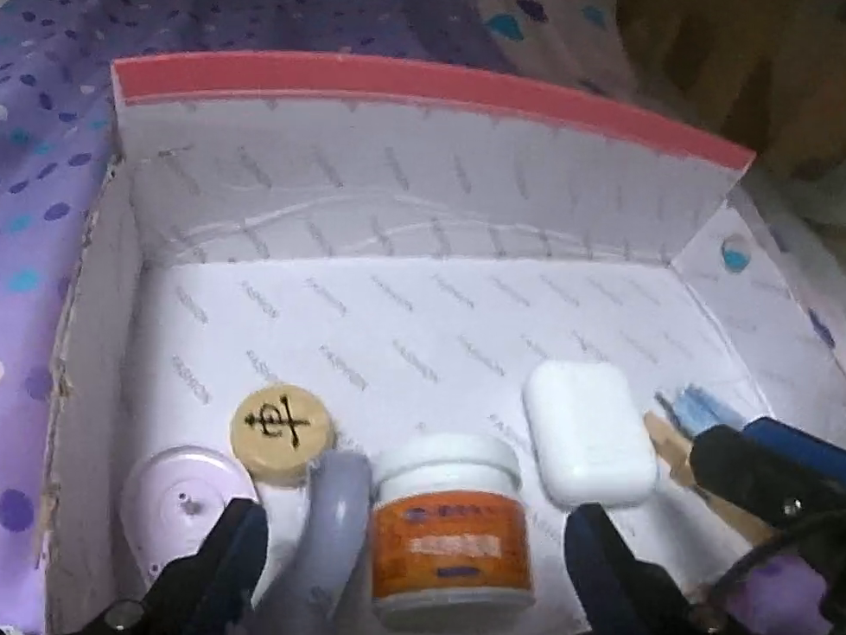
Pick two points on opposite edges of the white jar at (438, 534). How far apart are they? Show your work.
Physical size ≈ 3.8 cm
Edges: (369, 539), (526, 528)
Size in pixels = √((526 - 369)² + (539 - 528)²) = 157 px
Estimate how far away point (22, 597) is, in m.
0.109
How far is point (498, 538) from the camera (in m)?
0.116
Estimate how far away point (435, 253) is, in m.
0.235
